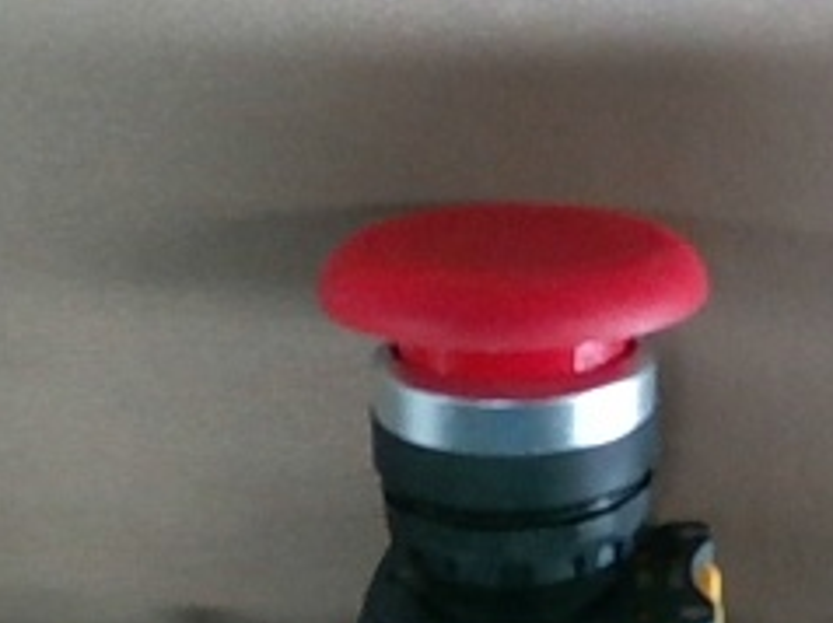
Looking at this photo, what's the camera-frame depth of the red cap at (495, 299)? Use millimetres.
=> 130 mm
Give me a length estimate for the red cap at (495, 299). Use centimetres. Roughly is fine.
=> 4 cm
